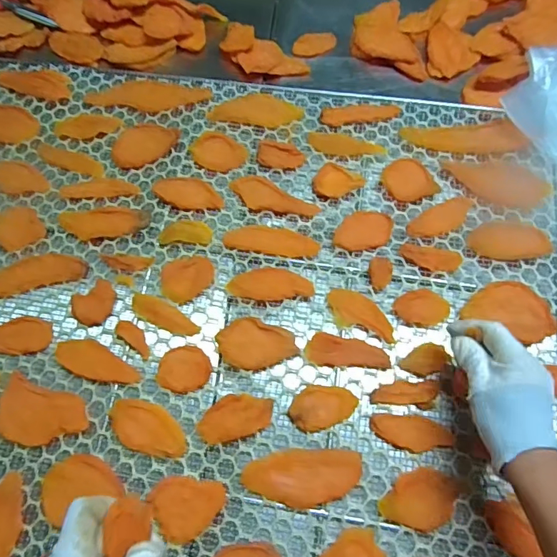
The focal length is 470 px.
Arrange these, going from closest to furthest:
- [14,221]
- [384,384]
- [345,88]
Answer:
[384,384]
[14,221]
[345,88]

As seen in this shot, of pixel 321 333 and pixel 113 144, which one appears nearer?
pixel 321 333

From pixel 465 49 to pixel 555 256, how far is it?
325 mm

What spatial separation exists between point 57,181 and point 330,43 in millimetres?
432

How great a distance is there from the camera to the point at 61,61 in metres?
0.67

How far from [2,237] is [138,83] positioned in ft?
0.92

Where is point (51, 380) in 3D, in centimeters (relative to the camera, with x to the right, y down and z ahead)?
(-25.0, 11.3, 50.8)

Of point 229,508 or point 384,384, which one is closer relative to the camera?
point 229,508

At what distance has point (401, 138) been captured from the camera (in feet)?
1.99

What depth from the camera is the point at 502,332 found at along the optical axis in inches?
16.55

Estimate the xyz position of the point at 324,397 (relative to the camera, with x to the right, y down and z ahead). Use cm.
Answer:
(4.8, 12.4, 48.5)

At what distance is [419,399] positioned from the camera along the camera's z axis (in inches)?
19.45

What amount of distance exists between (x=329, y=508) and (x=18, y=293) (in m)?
0.42

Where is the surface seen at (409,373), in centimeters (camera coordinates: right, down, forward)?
(14.0, 10.2, 50.2)

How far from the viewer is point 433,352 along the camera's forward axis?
506 millimetres

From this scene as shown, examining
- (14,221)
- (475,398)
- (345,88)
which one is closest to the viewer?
(475,398)

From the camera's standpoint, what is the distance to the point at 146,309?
0.53 meters

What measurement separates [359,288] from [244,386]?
0.17 m

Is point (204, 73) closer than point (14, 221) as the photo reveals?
No

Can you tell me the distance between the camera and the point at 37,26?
2.244ft

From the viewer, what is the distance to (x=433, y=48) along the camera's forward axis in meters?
0.67

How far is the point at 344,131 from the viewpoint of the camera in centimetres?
61.8

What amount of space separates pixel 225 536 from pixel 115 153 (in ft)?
1.57
